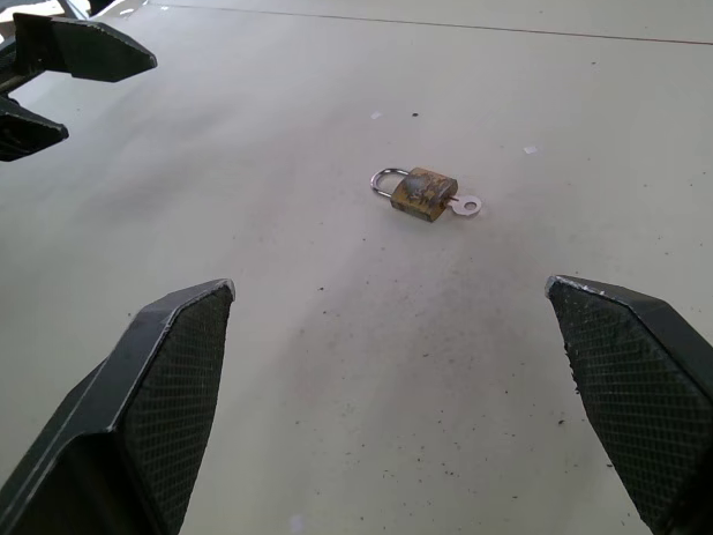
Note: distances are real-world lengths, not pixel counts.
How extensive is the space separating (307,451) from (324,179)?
0.138m

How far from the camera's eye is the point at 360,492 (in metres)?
0.140

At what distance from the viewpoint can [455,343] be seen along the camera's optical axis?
161 mm

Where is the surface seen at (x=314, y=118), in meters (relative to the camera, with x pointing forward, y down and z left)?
(0.275, -0.090, 0.026)

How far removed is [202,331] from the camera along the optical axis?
0.267 ft

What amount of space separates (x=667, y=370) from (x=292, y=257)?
16.7 cm

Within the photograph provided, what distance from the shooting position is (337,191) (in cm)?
22.9

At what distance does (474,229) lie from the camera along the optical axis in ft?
0.619

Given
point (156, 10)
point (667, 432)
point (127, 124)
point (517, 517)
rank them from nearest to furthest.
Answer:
1. point (667, 432)
2. point (517, 517)
3. point (127, 124)
4. point (156, 10)

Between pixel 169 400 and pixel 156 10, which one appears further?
pixel 156 10

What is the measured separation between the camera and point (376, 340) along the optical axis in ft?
0.563

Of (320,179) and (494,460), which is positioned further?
(320,179)

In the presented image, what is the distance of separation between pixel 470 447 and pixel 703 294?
0.090m

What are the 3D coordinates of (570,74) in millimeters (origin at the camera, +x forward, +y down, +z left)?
(227, -97, -107)

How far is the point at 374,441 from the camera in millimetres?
148

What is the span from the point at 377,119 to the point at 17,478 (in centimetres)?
23.4

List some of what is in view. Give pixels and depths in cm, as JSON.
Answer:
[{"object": "brass padlock", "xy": [426, 194], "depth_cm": 20.1}, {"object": "key", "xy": [464, 205], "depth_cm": 19.8}]

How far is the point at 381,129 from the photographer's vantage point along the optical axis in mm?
247
